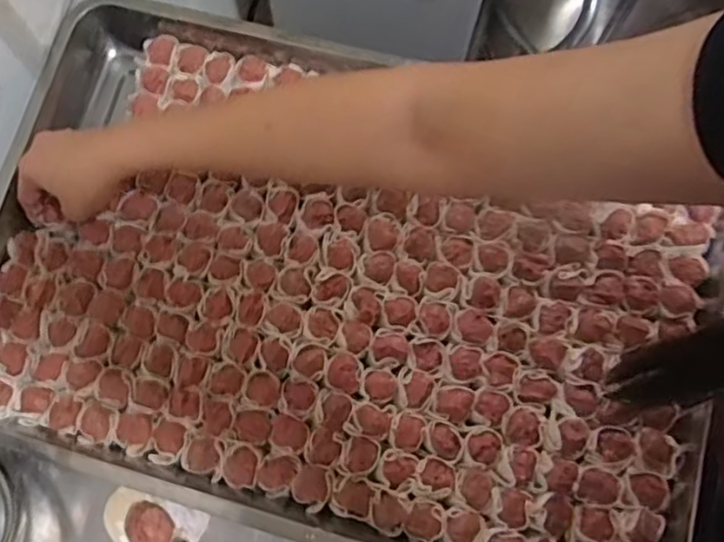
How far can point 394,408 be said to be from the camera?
0.50 m

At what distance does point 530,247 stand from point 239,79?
282 mm

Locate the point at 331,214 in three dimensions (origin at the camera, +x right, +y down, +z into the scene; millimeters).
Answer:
(-26, -47, 544)

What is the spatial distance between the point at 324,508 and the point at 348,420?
2.65 inches

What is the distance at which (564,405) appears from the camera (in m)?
0.51

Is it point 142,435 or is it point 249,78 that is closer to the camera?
point 142,435

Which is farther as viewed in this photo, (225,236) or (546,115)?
(225,236)

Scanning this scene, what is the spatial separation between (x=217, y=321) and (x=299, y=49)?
244mm

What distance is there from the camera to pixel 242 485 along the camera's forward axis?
1.581 feet

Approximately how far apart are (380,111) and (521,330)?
230 mm

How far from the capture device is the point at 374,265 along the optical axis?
20.94 inches

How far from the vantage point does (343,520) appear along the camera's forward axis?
476 mm

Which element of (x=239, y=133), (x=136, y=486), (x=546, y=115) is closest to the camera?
(x=546, y=115)

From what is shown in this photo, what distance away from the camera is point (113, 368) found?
50.3 centimetres

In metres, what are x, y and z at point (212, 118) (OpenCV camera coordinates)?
(-0.094, -0.095, 0.409)

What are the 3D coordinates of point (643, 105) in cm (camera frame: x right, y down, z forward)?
(10.8, -6.4, 26.6)

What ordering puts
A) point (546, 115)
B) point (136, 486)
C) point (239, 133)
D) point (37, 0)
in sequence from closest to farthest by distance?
point (546, 115) < point (239, 133) < point (136, 486) < point (37, 0)

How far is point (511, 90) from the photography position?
31.1cm

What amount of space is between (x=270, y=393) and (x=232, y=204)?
16.0 cm

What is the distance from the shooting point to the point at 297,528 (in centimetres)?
45.7

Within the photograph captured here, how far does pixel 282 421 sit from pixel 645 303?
0.29 meters

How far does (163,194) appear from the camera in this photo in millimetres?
546

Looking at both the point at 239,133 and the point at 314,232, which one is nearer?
the point at 239,133
